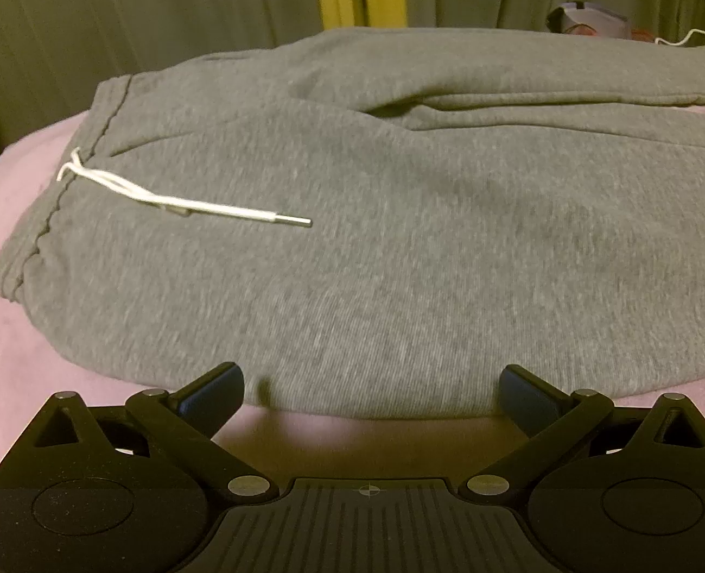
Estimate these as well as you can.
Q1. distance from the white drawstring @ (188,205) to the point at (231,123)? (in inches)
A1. 3.3 inches

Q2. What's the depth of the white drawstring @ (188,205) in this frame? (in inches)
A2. 9.7 inches

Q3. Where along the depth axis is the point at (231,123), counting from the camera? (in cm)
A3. 28.6 centimeters

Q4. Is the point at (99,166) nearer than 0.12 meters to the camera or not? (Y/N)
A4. N

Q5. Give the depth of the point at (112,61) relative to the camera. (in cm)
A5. 91.7 centimeters

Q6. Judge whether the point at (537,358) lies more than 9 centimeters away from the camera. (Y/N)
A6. Y

